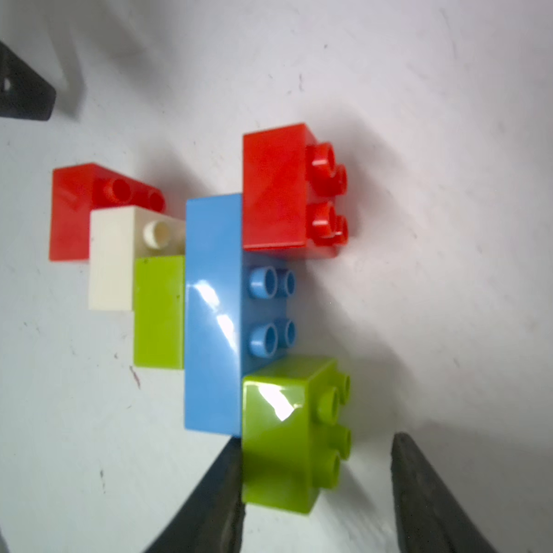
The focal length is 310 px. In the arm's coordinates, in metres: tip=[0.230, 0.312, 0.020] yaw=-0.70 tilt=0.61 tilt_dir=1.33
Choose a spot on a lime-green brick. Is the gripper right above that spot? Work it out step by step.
Lime-green brick: at (295, 394)
Going straight down, the gripper lands at: (313, 452)
Gap right in the image ≈ 0.000 m
Gap up in the image ≈ 0.021 m
Image right, in the arm's axes = (cos(yaw), sin(yaw)) = (cos(-0.70), sin(-0.70)) = (0.765, -0.644)
Image up, in the arm's axes = (-sin(yaw), cos(yaw)) = (0.644, 0.765)
Move = gap right × image right + gap up × image up = 0.000 × (0.765, -0.644) + 0.021 × (0.644, 0.765) = (0.014, 0.016) m
Goal = tip + move = (0.230, 0.312) + (0.014, 0.016) = (0.244, 0.328) m
Length of the move = √(0.014² + 0.016²) = 0.021 m
Lined up (within 0.02 m)? 0.021 ≥ 0.02, so no
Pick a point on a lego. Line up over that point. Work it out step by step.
Lego: at (89, 187)
Going straight down, the gripper lands at: (313, 452)
Gap right in the image ≈ -0.077 m
Gap up in the image ≈ 0.079 m
Image right, in the arm's axes = (cos(yaw), sin(yaw)) = (cos(-0.70), sin(-0.70)) = (0.765, -0.644)
Image up, in the arm's axes = (-sin(yaw), cos(yaw)) = (0.644, 0.765)
Move = gap right × image right + gap up × image up = -0.077 × (0.765, -0.644) + 0.079 × (0.644, 0.765) = (-0.008, 0.110) m
Goal = tip + move = (0.230, 0.312) + (-0.008, 0.110) = (0.222, 0.422) m
Length of the move = √((-0.008)² + 0.110²) = 0.110 m
Lined up before the move (within 0.02 m)? 0.110 ≥ 0.02, so no
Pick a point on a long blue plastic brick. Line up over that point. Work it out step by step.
Long blue plastic brick: at (227, 273)
Going straight down, the gripper lands at: (313, 452)
Gap right in the image ≈ -0.020 m
Gap up in the image ≈ 0.051 m
Image right, in the arm's axes = (cos(yaw), sin(yaw)) = (cos(-0.70), sin(-0.70)) = (0.765, -0.644)
Image up, in the arm's axes = (-sin(yaw), cos(yaw)) = (0.644, 0.765)
Move = gap right × image right + gap up × image up = -0.020 × (0.765, -0.644) + 0.051 × (0.644, 0.765) = (0.018, 0.052) m
Goal = tip + move = (0.230, 0.312) + (0.018, 0.052) = (0.248, 0.364) m
Length of the move = √(0.018² + 0.052²) = 0.055 m
Lined up before the move (within 0.02 m)? 0.055 ≥ 0.02, so no
